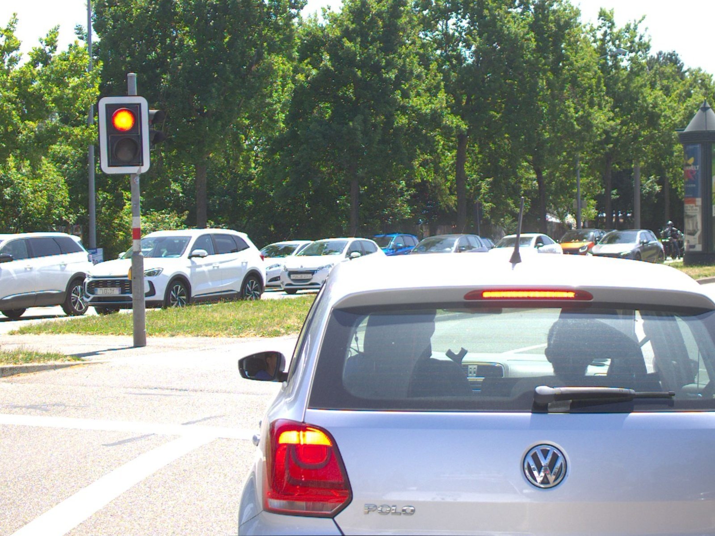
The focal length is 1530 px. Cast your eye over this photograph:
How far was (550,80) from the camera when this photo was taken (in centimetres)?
5993

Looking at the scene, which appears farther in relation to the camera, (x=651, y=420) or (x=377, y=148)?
(x=377, y=148)

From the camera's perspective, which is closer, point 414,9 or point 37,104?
point 37,104

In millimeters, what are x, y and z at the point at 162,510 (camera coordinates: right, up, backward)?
(-1091, -1351, -8574)

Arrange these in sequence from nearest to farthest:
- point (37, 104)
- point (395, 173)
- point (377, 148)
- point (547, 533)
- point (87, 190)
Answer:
point (547, 533)
point (37, 104)
point (87, 190)
point (377, 148)
point (395, 173)

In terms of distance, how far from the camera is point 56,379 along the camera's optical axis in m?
15.9

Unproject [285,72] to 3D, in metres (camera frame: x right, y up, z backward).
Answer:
(-2.11, 5.70, -44.96)

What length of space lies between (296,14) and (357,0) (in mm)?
18185

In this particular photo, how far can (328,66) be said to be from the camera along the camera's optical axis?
54716mm

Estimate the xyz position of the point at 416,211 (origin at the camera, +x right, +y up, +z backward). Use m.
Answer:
(2.78, 2.67, -72.21)

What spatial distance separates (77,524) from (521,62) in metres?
54.1

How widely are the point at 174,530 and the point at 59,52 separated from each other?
32951mm

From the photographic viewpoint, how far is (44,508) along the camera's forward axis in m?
8.58

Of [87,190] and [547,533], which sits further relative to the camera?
[87,190]

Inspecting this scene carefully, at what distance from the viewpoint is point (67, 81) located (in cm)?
3915

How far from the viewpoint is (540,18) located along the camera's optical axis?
58.6m

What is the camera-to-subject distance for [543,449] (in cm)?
396

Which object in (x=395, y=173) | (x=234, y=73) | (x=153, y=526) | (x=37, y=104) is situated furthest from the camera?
(x=395, y=173)

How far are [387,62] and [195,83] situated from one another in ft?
37.9

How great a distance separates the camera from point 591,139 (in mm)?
72736

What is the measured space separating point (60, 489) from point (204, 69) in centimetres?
3598

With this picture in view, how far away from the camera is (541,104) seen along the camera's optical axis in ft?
197

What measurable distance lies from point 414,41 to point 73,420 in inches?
1731
